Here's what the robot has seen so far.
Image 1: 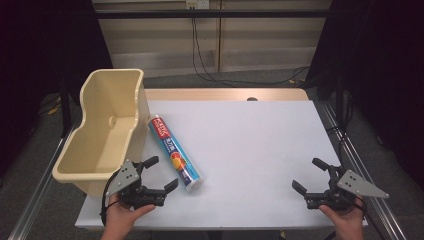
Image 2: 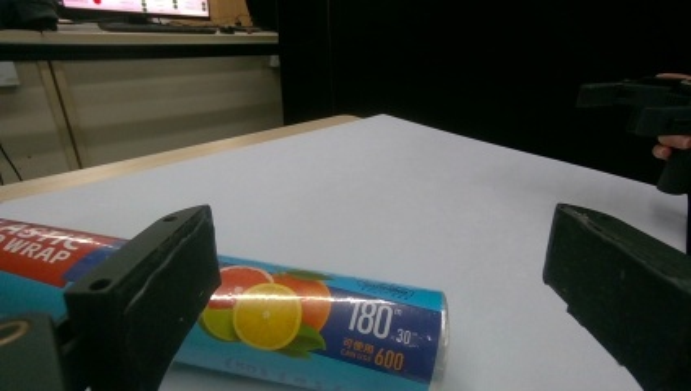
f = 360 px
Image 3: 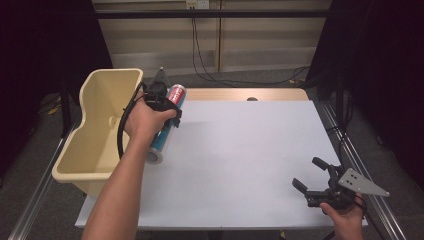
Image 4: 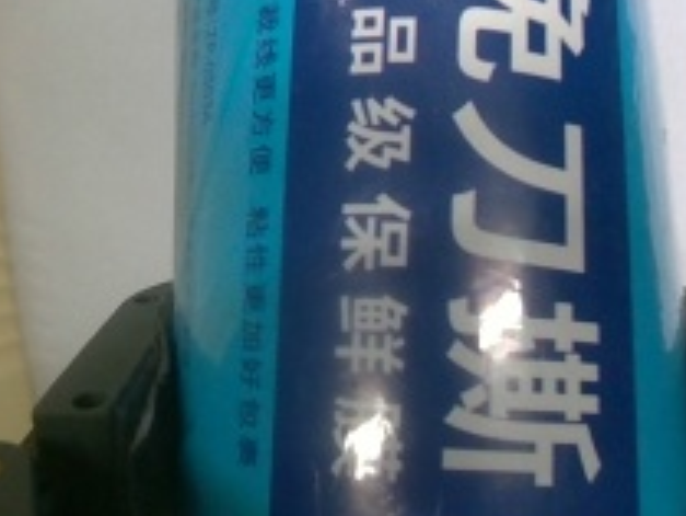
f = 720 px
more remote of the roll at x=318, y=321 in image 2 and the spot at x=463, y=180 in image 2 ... The spot at x=463, y=180 in image 2.
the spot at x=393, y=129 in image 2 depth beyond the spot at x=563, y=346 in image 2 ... 0.423 metres.
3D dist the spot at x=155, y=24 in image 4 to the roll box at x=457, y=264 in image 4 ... 0.216 metres.
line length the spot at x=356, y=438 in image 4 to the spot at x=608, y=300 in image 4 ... 0.028 metres.
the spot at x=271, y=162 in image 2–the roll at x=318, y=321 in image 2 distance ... 0.334 metres.
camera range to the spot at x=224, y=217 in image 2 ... 0.340 metres.
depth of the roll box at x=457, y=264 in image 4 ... 0.066 metres.
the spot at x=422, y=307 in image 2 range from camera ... 0.174 metres.
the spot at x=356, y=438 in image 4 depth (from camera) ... 0.064 metres.
